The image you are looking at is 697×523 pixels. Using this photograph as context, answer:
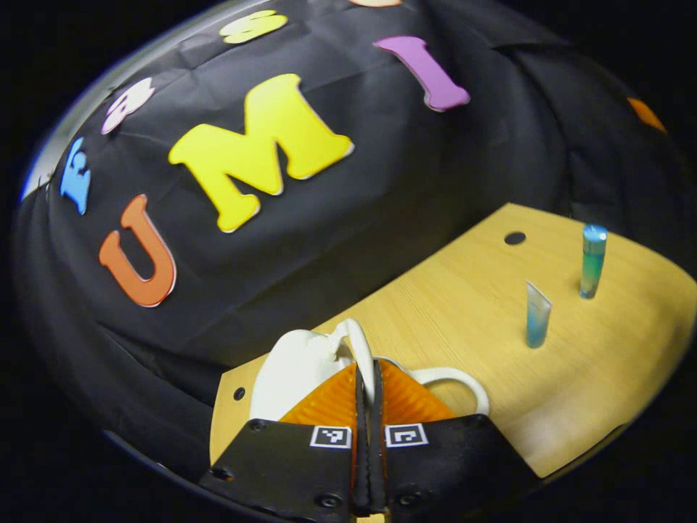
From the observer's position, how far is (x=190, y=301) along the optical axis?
0.486 m

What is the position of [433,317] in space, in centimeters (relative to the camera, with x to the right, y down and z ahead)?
(15.8, 11.8, 39.7)

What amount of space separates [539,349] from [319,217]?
47.7 centimetres

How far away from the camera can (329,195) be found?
1.472 ft

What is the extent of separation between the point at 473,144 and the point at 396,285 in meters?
0.451

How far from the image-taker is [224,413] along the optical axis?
423 mm

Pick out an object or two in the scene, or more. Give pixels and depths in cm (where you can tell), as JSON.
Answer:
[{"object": "white suitcase", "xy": [291, 367]}, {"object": "blue-green bottle", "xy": [592, 261]}, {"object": "blue tube", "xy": [536, 316]}, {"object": "wooden table", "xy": [458, 312], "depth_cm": 37.1}]

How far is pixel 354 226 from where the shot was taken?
0.482m

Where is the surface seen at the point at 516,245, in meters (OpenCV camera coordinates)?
(0.364, -0.042, 0.403)

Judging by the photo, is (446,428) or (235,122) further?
(235,122)

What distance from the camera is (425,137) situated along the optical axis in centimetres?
42.4

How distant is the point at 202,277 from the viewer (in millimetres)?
471

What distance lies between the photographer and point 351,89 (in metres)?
0.367

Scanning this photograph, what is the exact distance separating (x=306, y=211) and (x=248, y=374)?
51.6cm

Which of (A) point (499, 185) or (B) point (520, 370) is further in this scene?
(A) point (499, 185)

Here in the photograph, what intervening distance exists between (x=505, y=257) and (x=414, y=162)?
0.996 ft

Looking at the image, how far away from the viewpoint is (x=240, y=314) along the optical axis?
520 millimetres
